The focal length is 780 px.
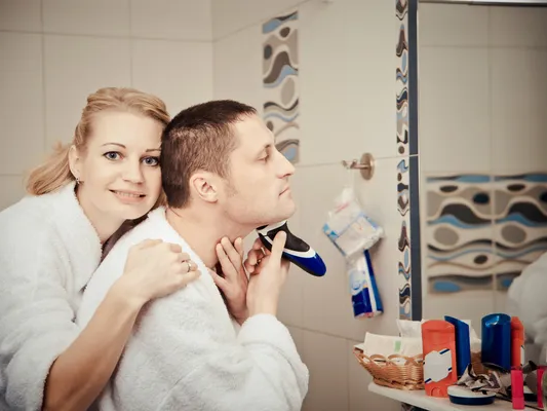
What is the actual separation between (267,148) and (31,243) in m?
0.46

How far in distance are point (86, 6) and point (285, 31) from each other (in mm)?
557

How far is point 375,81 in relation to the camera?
184 cm

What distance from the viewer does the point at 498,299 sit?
5.43 ft

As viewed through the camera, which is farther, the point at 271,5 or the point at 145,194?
the point at 271,5

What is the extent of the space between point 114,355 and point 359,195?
0.83 metres

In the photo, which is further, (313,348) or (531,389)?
(313,348)

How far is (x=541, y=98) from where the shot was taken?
160 cm

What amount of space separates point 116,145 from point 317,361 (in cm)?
93

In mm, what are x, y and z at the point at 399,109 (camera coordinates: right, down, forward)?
(285, -217, 1757)

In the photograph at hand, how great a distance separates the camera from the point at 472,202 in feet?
5.50

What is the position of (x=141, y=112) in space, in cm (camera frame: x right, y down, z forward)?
(-25, -17, 146)

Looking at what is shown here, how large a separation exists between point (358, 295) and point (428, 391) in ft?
1.10

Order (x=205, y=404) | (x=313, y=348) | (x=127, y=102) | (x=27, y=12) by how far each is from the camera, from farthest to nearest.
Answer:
(x=313, y=348), (x=27, y=12), (x=127, y=102), (x=205, y=404)

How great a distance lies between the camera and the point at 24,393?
1.33 metres

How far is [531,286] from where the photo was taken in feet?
5.30

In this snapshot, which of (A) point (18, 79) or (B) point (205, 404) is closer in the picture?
(B) point (205, 404)

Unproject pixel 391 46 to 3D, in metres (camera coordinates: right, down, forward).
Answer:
(0.27, -0.36, 1.78)

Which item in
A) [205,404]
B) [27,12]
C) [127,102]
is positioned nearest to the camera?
[205,404]

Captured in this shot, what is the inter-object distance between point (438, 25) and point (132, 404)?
1029mm

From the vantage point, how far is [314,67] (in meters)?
2.04

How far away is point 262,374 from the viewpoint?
50.3 inches

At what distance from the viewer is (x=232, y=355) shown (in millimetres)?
1254
